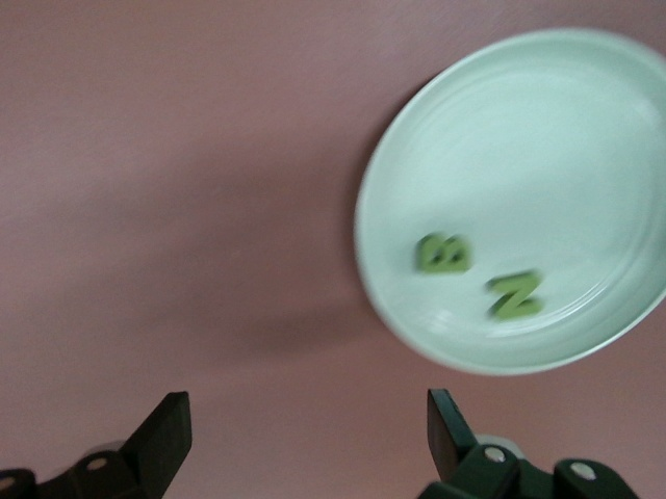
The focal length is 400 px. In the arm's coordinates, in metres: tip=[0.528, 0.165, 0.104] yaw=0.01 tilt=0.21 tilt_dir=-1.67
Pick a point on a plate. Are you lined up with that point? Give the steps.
Plate: pixel (510, 228)
Going straight down, the gripper lands at: (321, 288)
Gap right in the picture ≈ 0.119 m
Gap up in the picture ≈ 0.042 m
Picture right, in the arm's axes = (cos(yaw), sin(yaw)) = (cos(0.01), sin(0.01)) = (1.000, 0.010)
Picture up, in the arm's axes = (-sin(yaw), cos(yaw)) = (-0.010, 1.000)
Move = gap right · picture right + gap up · picture up = 0.119 · (1.000, 0.010) + 0.042 · (-0.010, 1.000) = (0.119, 0.043) m
New position = tip + move = (0.528, 0.165) + (0.119, 0.043) = (0.647, 0.208) m
Length of the move = √(0.119² + 0.043²) = 0.127 m
Lined up (within 0.02 m)? 0.127 ≥ 0.02, so no
